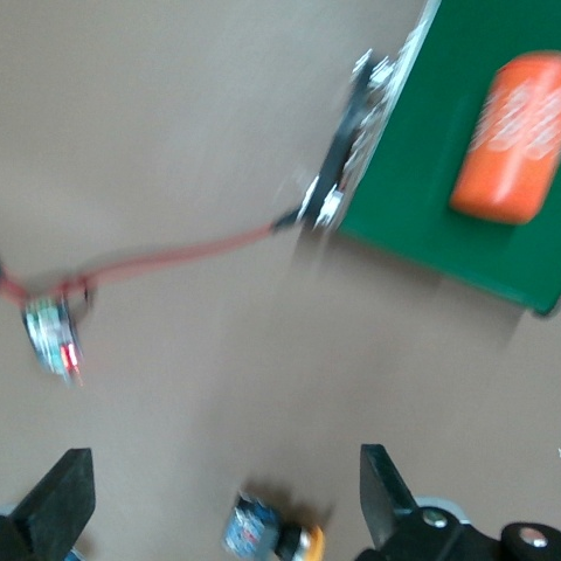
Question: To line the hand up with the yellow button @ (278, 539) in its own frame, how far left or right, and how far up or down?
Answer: 26 mm right, then 160 mm down

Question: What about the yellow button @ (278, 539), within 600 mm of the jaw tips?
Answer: yes

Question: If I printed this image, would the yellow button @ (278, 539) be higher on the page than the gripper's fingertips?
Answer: no

